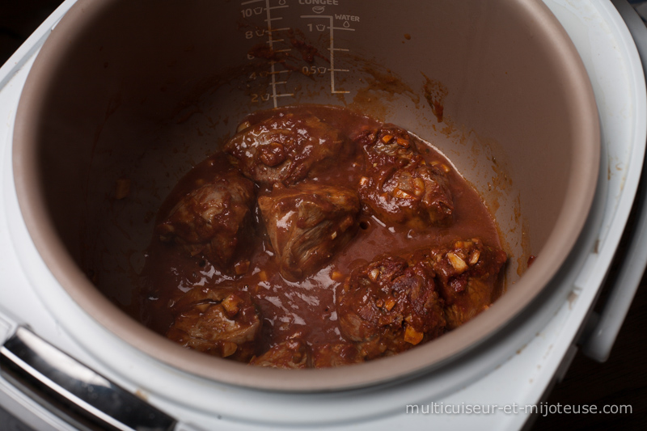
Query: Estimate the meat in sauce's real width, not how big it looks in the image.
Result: Approx. 193 mm.
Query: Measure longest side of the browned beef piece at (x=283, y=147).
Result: Approx. 68 mm.
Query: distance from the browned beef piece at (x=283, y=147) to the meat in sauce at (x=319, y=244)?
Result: Approx. 63 mm.
